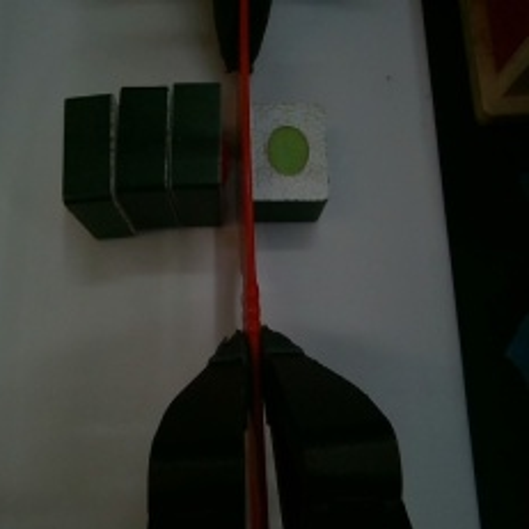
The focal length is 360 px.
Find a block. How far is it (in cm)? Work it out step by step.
Position in the image: (195, 147)
Edge pixels: (172, 154), (220, 154)
Span in pixels = 220 - 172 = 48 px
Physical span ≈ 1.9 cm
Depth = focal length × physical span / span in pixels = 360 × 1.9 / 48 = 14.2 cm
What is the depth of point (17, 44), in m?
0.20
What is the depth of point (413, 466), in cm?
16.8
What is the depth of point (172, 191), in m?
0.14
